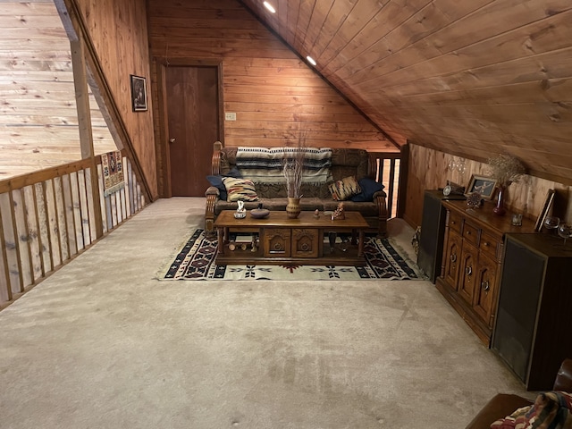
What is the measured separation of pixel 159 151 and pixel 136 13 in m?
1.90

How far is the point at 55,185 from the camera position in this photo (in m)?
3.68

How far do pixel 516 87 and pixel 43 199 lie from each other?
344cm

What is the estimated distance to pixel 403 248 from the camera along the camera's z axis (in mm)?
4371

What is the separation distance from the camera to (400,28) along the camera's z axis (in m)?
2.17

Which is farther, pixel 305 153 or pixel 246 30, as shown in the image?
pixel 246 30

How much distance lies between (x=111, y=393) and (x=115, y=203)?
321 centimetres

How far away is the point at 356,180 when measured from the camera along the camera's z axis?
202 inches

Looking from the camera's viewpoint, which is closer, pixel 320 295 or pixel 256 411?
pixel 256 411

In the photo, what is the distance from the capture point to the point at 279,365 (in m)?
2.31

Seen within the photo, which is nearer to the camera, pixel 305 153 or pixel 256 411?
pixel 256 411

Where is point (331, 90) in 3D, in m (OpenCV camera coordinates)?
(0.67, -1.84, 6.27)

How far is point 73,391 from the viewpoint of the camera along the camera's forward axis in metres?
2.09

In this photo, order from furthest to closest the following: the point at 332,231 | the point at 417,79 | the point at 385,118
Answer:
the point at 385,118
the point at 332,231
the point at 417,79

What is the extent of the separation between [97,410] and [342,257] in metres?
2.43

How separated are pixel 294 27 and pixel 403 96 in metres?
1.67

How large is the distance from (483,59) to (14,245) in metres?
3.33

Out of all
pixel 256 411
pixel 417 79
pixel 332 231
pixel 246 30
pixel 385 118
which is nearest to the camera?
pixel 256 411

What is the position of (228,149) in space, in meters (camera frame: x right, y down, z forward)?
(-0.72, -0.81, 5.29)

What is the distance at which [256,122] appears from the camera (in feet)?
20.7

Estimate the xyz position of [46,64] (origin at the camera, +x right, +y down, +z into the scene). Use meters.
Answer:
(-2.41, -1.51, 4.24)

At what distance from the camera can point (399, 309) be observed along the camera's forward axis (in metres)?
3.00

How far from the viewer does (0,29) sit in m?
3.94
